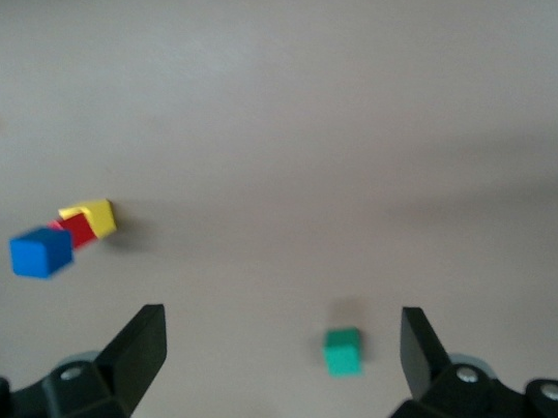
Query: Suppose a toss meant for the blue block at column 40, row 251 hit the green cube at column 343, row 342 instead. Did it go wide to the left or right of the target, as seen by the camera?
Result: right
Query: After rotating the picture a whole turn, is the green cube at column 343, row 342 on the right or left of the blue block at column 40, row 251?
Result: right
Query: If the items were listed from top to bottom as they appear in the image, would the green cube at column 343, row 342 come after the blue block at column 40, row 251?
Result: yes
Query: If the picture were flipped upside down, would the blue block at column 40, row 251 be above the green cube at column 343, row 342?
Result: no
